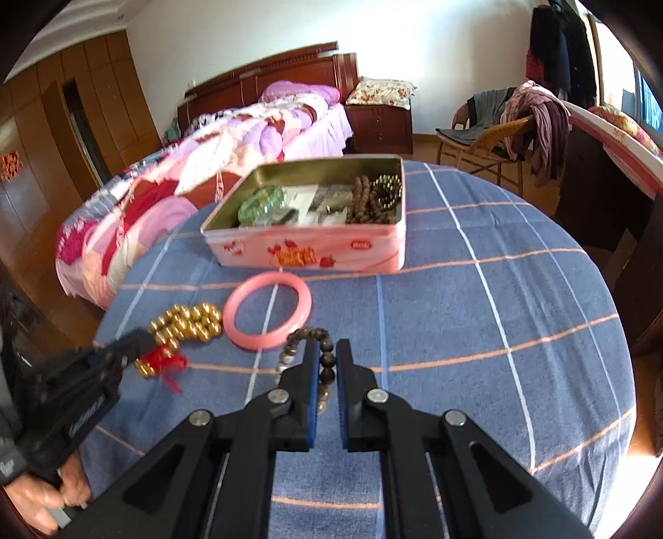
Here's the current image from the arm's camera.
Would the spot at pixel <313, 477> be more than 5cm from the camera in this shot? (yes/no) Yes.
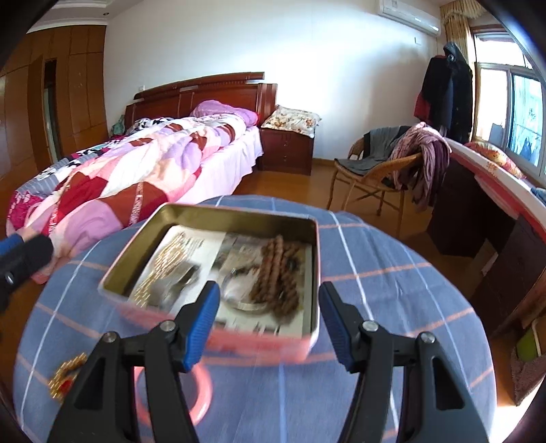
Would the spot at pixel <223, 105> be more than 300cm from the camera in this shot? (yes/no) No.
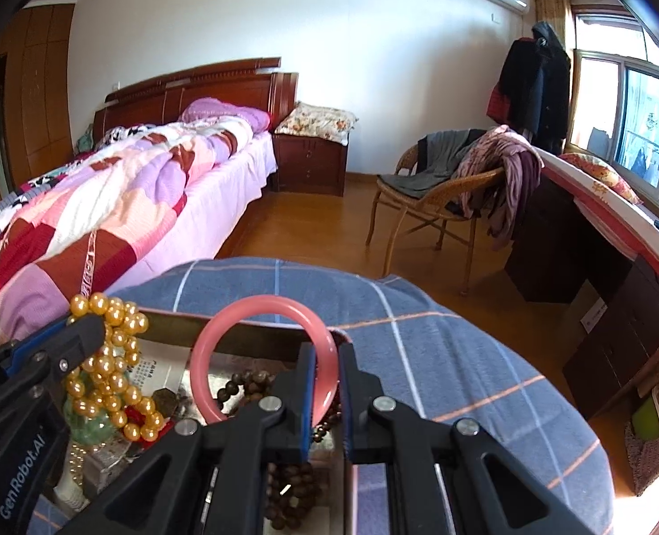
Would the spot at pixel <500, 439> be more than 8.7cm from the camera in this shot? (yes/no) Yes.
